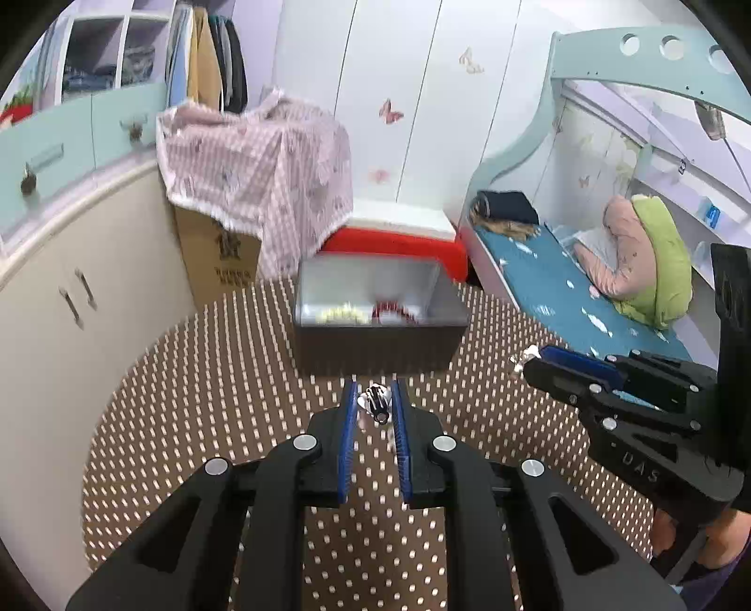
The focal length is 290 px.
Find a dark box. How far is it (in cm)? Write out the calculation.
Position in the image: (329, 281)
Endpoints: (378, 373), (383, 256)
Apparent size = sqrt((383 - 378)**2 + (373 - 256)**2) = 117 px
True size ~ 11.6 cm
Depth = focal length * true size / apparent size = 290 * 11.6 / 117 = 28.8 cm
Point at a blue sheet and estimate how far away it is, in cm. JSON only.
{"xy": [548, 285], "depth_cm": 103.7}
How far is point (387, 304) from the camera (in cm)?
32.9
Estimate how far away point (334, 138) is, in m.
1.052
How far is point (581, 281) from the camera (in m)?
1.132
